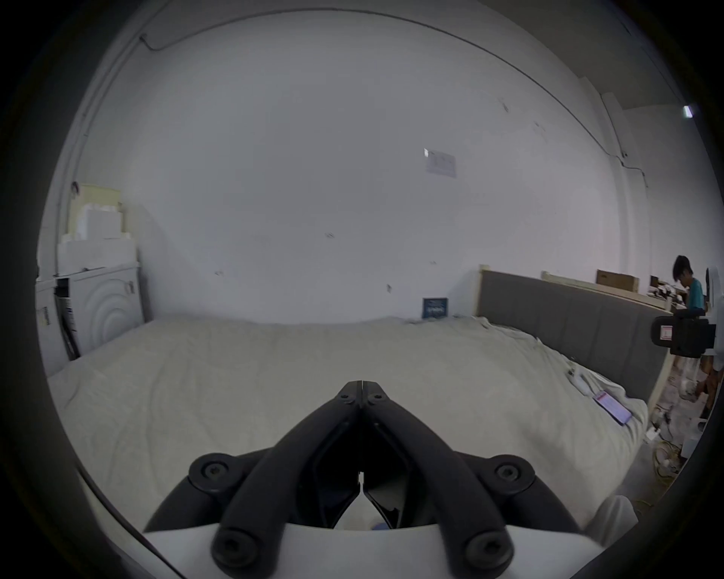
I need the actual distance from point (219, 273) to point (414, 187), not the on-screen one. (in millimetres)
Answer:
1226 mm
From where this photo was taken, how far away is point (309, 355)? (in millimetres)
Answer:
733 mm
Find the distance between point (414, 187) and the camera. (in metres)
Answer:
1.137 m
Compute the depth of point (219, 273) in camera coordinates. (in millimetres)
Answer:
1030 mm
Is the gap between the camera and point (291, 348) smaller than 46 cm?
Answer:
no
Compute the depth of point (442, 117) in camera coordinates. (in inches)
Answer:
42.1 in
